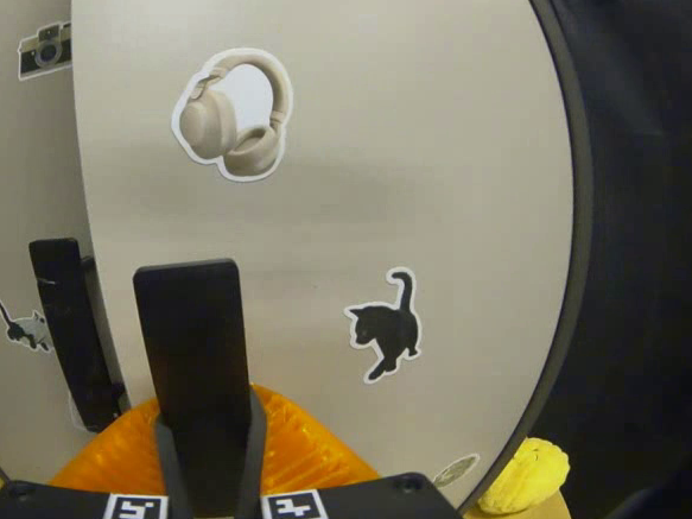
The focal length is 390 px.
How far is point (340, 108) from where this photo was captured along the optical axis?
0.423ft

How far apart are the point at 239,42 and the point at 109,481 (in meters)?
0.166

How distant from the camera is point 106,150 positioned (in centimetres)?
11.2

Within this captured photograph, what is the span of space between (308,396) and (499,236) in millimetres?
114

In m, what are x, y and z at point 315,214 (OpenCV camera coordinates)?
(-0.011, -0.018, 0.137)

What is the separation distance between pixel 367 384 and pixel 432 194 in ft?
0.313

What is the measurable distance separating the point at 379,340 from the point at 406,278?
3.2 centimetres

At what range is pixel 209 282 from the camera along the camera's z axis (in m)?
0.105

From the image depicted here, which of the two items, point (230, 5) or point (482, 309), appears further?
point (482, 309)

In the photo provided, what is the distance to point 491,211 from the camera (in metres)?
0.158

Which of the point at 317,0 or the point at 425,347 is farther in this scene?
the point at 425,347

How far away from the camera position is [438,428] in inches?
7.56

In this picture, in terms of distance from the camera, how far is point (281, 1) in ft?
0.371

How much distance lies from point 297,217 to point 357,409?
4.20 inches

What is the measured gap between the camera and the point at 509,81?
5.70 inches

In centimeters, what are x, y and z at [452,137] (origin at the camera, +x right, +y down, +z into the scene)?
(4.6, -5.2, 14.2)

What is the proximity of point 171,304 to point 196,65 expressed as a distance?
3.86 inches

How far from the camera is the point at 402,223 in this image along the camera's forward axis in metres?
0.146

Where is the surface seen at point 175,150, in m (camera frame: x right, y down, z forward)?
(-0.060, -0.045, 0.121)

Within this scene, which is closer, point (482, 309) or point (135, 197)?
point (135, 197)

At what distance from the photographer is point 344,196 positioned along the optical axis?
0.450 ft
